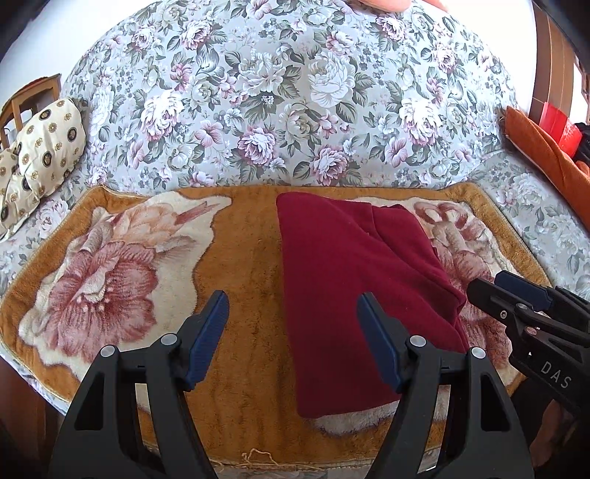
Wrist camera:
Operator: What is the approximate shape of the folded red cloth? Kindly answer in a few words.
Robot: Roughly four-sided, with an irregular right edge
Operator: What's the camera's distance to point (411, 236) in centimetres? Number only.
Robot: 23.5
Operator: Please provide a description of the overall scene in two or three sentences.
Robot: A folded dark red cloth lies on a brown, plush-looking mat with large flower designs, which is spread over a surface covered in floral fabric. Black robotic grippers with dark blue fingertips extend into the view from the bottom and the right. A cream cushion with a dark round pattern is on the left, and orange and red items are visible at the right.
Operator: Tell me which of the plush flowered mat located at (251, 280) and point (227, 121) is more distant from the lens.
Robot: point (227, 121)
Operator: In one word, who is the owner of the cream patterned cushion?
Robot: Indeterminable
